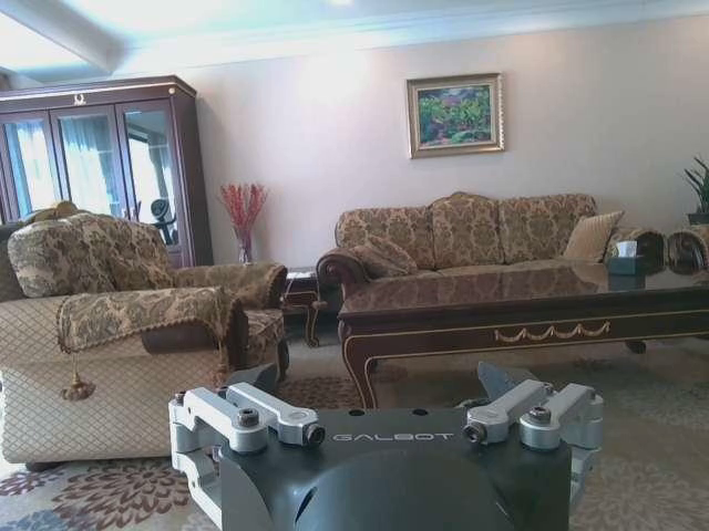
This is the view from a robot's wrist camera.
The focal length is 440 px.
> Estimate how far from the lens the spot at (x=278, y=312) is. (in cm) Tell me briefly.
The spot at (x=278, y=312) has a depth from the camera of 222.5 centimeters.
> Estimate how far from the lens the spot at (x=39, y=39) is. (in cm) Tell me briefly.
The spot at (x=39, y=39) has a depth from the camera of 302.0 centimeters.
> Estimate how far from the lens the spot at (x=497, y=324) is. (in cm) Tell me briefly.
The spot at (x=497, y=324) has a depth from the camera of 173.2 centimeters.
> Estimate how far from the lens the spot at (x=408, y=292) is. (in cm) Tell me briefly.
The spot at (x=408, y=292) has a depth from the camera of 205.4 centimeters.
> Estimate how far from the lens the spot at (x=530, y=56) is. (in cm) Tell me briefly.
The spot at (x=530, y=56) has a depth from the camera of 357.5 centimeters.
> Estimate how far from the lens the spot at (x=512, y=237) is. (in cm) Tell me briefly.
The spot at (x=512, y=237) has a depth from the camera of 340.5 centimeters.
